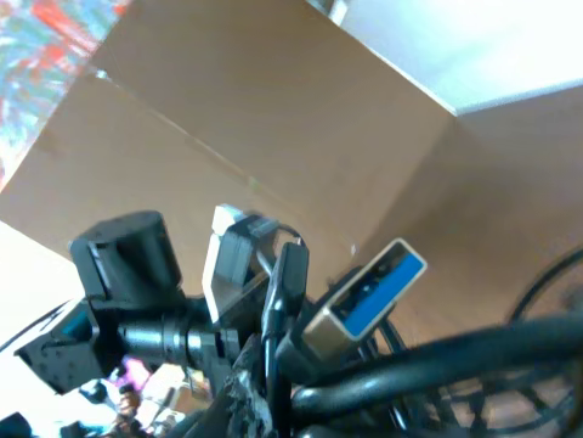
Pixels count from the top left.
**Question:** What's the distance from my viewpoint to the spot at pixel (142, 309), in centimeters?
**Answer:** About 30.2 centimeters

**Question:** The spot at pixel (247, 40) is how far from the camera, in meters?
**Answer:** About 0.902 meters

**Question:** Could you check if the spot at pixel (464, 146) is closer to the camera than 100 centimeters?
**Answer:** Yes

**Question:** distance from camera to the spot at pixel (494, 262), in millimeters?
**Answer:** About 493 millimeters

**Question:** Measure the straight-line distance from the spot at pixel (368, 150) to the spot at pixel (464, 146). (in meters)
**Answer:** About 0.240 meters

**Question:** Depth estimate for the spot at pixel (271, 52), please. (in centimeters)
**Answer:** About 91.0 centimeters

